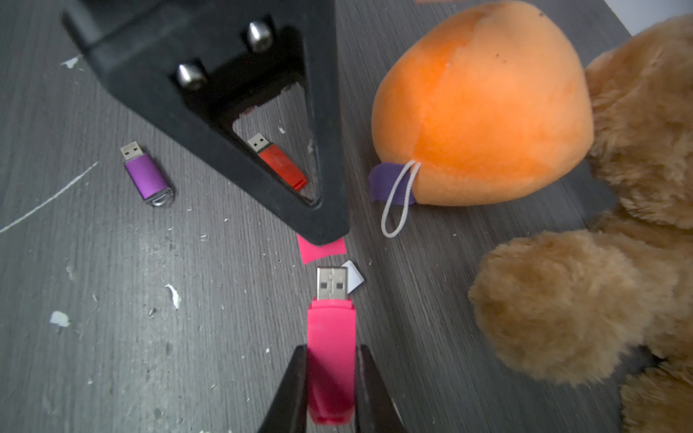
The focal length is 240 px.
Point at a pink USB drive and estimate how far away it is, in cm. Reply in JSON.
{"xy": [333, 311], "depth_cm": 8.7}
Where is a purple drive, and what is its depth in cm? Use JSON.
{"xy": [155, 190], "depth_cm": 16.4}
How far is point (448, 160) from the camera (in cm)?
12.3
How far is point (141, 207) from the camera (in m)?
0.166
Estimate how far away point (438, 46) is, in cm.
12.6
